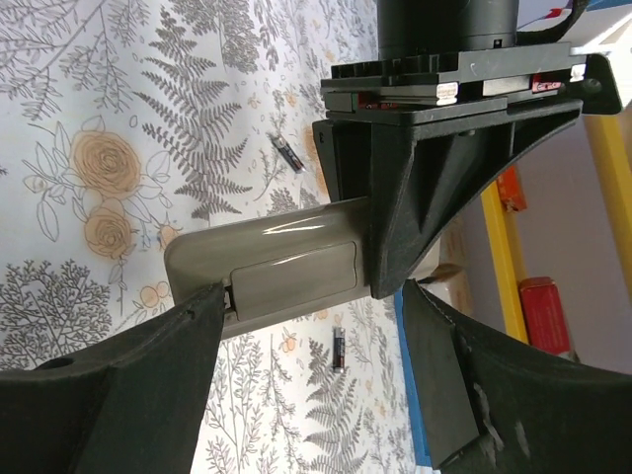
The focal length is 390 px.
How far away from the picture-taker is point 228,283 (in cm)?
14.9

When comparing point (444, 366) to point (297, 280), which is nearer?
point (444, 366)

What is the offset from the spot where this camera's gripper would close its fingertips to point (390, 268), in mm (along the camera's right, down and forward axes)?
(34, -7, 22)

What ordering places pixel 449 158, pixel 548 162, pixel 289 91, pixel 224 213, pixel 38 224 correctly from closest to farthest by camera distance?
pixel 449 158, pixel 38 224, pixel 224 213, pixel 289 91, pixel 548 162

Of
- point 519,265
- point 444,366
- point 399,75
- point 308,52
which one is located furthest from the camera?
point 519,265

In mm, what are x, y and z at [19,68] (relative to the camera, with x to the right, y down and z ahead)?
(-148, -86, 191)

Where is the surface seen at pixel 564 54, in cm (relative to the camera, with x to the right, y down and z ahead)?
(9.7, -7.3, 15.1)

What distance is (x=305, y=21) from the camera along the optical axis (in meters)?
0.461

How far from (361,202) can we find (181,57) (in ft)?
0.656

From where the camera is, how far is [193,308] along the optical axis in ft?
0.371

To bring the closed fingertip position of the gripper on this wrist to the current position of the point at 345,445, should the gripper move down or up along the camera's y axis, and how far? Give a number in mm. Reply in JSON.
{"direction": "down", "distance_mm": 171}

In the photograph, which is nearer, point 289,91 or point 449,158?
point 449,158

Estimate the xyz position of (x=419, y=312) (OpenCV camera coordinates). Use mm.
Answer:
(33, 23, 123)

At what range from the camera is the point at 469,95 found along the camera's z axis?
143 mm

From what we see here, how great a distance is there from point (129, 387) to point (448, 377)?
7.3 cm

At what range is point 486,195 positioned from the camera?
467 millimetres

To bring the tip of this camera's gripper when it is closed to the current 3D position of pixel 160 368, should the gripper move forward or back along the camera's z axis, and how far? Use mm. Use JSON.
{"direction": "back", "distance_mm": 61}

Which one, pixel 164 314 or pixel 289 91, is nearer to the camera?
pixel 164 314

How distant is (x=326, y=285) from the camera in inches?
6.60

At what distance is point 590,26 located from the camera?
6.92 inches

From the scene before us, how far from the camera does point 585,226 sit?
1.999ft

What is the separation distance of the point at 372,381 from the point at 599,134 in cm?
38.6

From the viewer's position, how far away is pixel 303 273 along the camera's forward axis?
161 mm

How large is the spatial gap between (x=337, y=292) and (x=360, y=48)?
53.8 cm

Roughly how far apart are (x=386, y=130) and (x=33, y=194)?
0.169 meters

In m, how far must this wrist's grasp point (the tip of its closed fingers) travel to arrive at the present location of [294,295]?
0.016

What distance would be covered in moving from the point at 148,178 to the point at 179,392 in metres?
0.175
